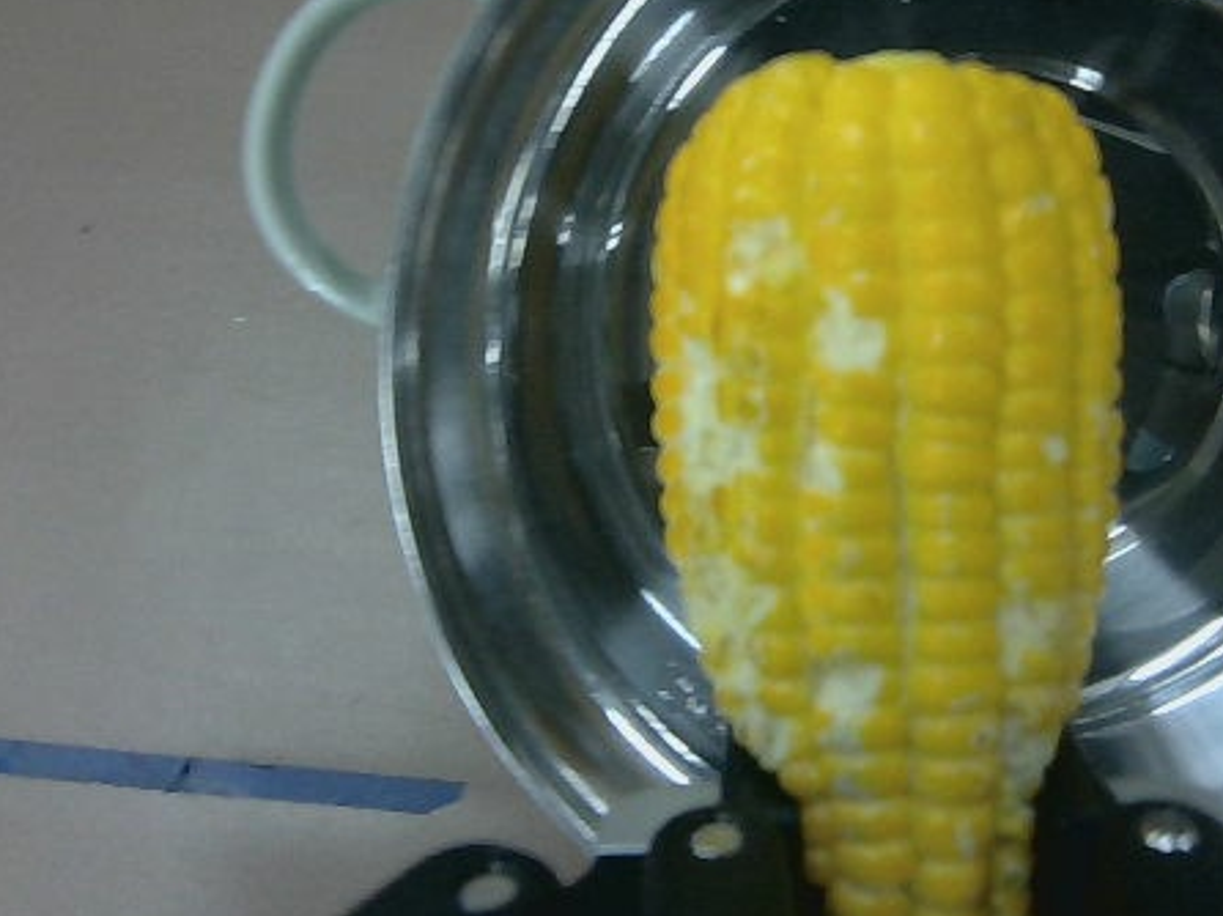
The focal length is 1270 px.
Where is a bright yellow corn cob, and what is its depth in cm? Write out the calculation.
Position in the image: (889, 330)
Endpoints: (664, 489), (1111, 489)
Span in pixels = 1111 − 664 = 447 px
Real span ≈ 4.3 cm
Distance from the camera = focal length × real span ÷ span in pixels = 1270 × 4.3 ÷ 447 = 12.2 cm
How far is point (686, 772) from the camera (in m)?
0.24
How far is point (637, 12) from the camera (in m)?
0.24
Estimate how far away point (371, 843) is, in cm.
36.4
